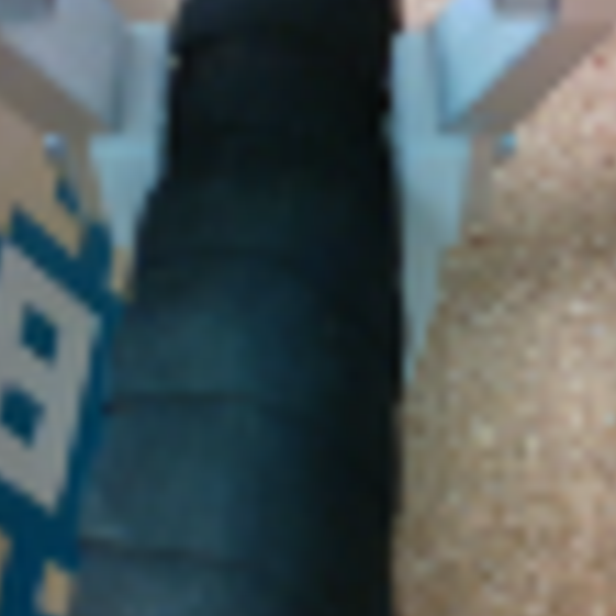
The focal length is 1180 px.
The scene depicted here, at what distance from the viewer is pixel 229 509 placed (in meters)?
0.123

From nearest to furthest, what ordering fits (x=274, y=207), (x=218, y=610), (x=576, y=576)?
(x=218, y=610)
(x=274, y=207)
(x=576, y=576)

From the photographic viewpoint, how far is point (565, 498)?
266 millimetres

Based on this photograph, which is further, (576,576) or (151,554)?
(576,576)

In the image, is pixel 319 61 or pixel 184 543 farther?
pixel 319 61

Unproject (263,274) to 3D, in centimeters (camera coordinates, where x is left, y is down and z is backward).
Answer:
(0.5, -0.4, -13.8)

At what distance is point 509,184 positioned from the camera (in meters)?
0.326

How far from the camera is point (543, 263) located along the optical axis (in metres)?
0.306

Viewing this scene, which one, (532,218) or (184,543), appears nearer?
(184,543)

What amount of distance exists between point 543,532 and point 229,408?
0.153m

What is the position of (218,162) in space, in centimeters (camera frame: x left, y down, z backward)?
(1.1, -1.8, -14.9)

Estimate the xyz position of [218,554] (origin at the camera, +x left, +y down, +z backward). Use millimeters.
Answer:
(9, 25, -120)

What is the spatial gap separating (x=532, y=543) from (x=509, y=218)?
9.5 cm

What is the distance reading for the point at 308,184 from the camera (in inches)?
5.79

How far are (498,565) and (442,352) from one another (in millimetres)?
62

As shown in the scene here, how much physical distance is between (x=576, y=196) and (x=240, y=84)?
0.177 meters

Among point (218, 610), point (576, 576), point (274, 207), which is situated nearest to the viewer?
point (218, 610)

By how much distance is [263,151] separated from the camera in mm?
149

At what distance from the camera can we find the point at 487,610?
0.260 metres

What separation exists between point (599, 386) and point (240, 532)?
0.571 feet

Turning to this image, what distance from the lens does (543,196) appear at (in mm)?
318

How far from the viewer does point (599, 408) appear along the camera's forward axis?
27.5cm
